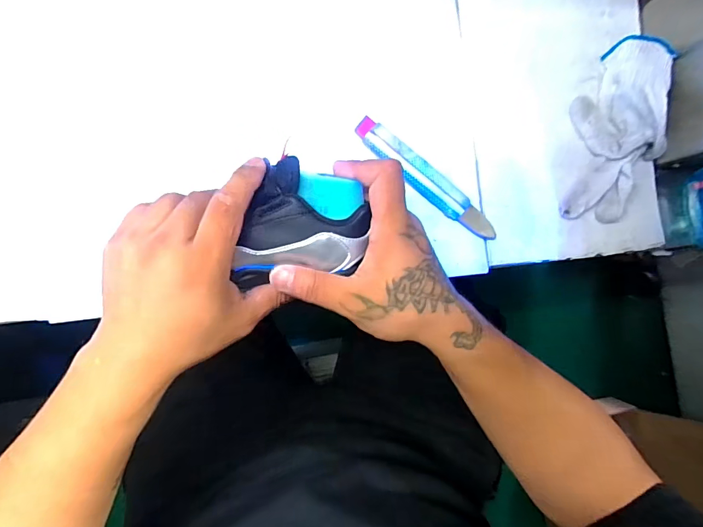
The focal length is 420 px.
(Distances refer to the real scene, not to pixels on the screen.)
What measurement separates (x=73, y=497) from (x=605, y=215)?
19.85 inches

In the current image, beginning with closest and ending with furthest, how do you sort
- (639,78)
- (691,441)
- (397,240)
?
(397,240) → (639,78) → (691,441)

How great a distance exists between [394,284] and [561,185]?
242 millimetres

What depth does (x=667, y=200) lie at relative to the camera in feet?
1.51

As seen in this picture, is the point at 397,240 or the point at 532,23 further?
the point at 532,23

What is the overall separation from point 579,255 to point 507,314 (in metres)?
0.73

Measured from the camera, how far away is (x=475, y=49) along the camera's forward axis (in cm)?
41.4

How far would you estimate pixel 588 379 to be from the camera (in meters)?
1.40

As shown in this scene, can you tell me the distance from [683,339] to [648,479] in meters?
1.01

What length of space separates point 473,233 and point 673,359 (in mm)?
1102

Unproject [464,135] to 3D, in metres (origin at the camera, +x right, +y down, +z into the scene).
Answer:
(0.115, -0.130, 0.423)

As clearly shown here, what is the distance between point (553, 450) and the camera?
32.0cm

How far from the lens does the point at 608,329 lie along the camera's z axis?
133.4 centimetres

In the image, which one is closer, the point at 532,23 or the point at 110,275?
the point at 110,275

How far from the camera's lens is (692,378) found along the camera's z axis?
108.2cm

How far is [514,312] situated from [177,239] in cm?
104.1

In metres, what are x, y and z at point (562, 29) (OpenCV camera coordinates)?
(0.217, -0.241, 0.429)

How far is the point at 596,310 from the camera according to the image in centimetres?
133.2

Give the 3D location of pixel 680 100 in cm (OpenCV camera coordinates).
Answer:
(33.1, -16.4, 41.8)

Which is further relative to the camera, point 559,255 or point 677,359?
point 677,359

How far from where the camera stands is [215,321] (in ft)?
0.90

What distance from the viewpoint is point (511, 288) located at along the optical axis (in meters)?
1.11

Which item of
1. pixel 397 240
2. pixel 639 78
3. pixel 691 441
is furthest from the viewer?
pixel 691 441
